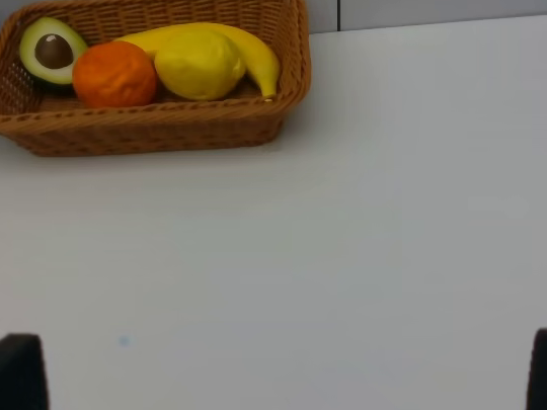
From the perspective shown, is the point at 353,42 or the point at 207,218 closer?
the point at 207,218

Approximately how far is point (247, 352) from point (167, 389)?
5.7 centimetres

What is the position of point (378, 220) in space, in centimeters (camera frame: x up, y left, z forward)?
(-1.2, -8.3, 48.5)

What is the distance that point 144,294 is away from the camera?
0.46 m

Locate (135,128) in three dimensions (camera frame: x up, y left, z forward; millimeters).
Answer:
(64, 116, 512)

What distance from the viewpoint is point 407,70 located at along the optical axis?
616mm

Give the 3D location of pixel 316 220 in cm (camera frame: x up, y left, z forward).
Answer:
(-1.2, -3.5, 49.1)

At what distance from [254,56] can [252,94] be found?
3.8 centimetres

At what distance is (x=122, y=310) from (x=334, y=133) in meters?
0.25

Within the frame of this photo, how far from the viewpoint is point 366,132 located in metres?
0.56

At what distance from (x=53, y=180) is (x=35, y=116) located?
0.222 ft

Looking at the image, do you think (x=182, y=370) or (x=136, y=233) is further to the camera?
(x=136, y=233)

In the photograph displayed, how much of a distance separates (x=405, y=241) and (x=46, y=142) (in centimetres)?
31.8

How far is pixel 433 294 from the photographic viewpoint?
17.10 inches

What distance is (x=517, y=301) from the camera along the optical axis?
16.72 inches

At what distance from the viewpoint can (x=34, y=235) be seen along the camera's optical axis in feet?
1.66

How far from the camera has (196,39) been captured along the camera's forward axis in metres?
0.55

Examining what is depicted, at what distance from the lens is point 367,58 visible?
63.7 cm

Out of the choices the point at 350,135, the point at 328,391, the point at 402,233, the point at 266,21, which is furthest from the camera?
the point at 266,21

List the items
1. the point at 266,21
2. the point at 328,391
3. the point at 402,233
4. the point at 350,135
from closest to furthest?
the point at 328,391
the point at 402,233
the point at 350,135
the point at 266,21

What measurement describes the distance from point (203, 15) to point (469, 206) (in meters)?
0.33

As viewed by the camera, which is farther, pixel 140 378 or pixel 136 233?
pixel 136 233

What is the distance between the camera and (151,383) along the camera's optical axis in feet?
1.33
